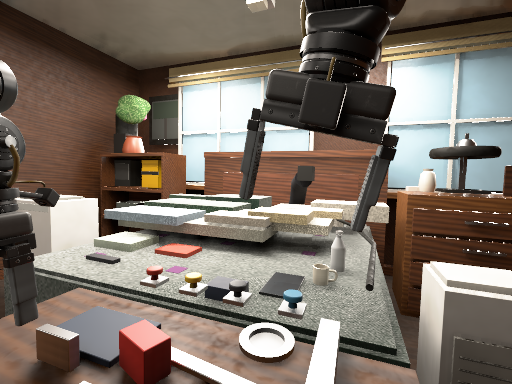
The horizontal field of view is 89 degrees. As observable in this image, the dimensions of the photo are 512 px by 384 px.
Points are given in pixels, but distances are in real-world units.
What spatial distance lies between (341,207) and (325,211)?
0.39 metres

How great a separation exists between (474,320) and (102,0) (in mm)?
3520

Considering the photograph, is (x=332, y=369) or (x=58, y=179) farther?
(x=58, y=179)

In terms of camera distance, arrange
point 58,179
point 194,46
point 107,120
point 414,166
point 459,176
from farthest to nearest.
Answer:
point 107,120
point 194,46
point 58,179
point 414,166
point 459,176

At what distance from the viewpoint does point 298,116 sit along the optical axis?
0.24m

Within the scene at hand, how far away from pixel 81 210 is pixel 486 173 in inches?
143.36

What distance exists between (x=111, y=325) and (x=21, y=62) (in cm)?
337.0

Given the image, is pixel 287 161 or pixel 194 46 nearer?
pixel 287 161

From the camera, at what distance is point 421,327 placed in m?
1.36

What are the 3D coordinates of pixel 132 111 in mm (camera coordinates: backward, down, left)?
(-3130, -965, 1480)

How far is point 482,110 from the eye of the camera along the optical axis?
99.73 inches

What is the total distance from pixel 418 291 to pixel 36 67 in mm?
4189

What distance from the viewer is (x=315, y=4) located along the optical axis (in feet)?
0.76

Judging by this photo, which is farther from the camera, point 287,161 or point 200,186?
point 200,186

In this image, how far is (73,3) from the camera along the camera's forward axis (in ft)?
8.14

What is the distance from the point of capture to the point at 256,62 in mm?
3229

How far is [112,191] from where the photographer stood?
337.0cm

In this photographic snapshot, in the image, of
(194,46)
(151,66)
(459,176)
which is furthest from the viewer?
(151,66)

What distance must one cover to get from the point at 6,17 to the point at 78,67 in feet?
2.38

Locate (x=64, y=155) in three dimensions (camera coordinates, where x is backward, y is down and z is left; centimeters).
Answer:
(-306.9, -42.9, 225.0)

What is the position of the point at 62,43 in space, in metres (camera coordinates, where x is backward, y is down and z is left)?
(-2.997, -1.704, 2.220)

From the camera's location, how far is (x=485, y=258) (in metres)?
1.82

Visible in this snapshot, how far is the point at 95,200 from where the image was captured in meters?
2.11
